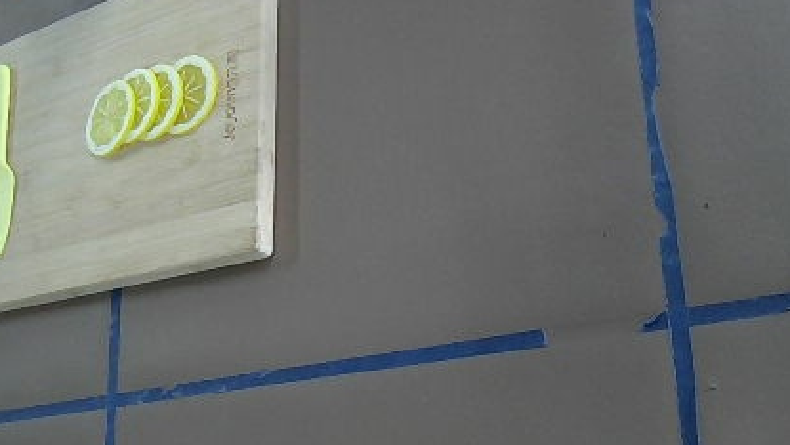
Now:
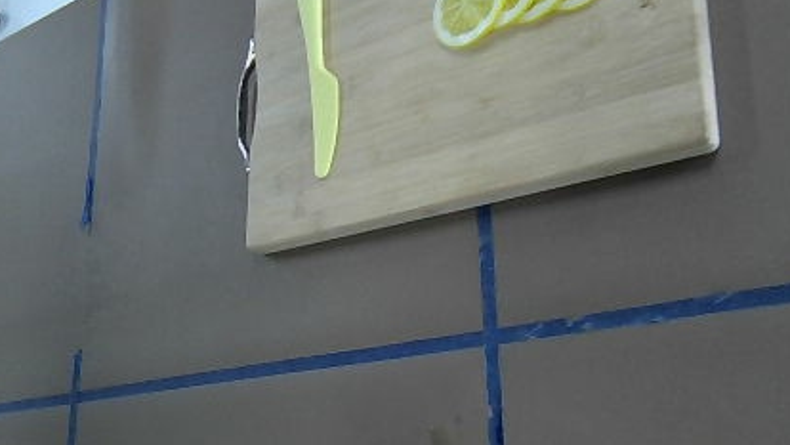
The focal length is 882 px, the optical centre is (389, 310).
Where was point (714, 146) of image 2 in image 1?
[267, 253]
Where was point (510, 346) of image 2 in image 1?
[124, 409]
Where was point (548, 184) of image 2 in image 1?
[155, 275]
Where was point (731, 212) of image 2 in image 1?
[276, 306]
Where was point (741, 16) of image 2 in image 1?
[296, 149]
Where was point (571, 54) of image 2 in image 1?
[177, 170]
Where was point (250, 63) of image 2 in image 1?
out of view
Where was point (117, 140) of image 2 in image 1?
out of view
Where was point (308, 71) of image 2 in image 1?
out of view
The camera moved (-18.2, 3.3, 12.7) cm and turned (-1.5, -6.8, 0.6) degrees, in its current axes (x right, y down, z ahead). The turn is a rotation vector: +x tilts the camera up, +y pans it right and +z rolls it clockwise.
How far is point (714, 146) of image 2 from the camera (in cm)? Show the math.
Same point in image 1: (267, 253)
Lens distortion: small
With the camera's turn undone = (267, 253) rotated by (1.5, 6.8, -0.6) degrees = (372, 231)
Shift in x = 372 - 714 = -342 px
Pixels from centre = 372 - 389 = -17 px
Depth = (focal length * move right - pixels from centre * move ahead) / shift = (882 * (-18.2) - (-17) * 12.7) / (-342) = (-16052.4 - (-215.9)) / (-342) = -15836.5 / (-342) = 46.3 cm
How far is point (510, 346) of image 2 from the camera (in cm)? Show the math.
Same point in image 1: (124, 409)
Lens distortion: small
With the camera's turn undone = (124, 409) rotated by (1.5, 6.8, -0.6) degrees = (236, 385)
Shift in x = 236 - 510 = -274 px
Pixels from centre = 236 - 389 = -153 px
Depth = (focal length * move right - pixels from centre * move ahead) / shift = (882 * (-18.2) - (-153) * 12.7) / (-274) = (-16052.4 - (-1943.1)) / (-274) = -14109.3 / (-274) = 51.5 cm
